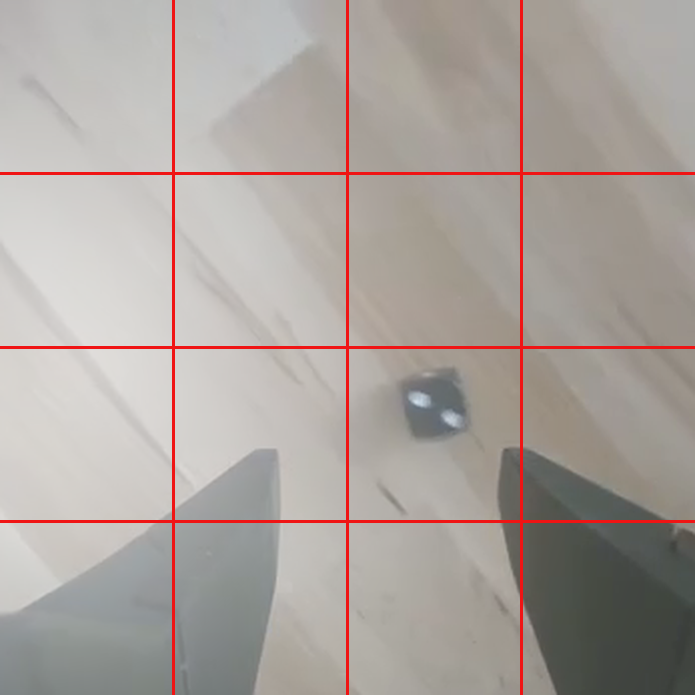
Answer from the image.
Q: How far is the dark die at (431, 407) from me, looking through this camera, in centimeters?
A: I'd estimate 14.8 centimetres.
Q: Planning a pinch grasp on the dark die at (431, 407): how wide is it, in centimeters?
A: 1.4 centimetres or so.
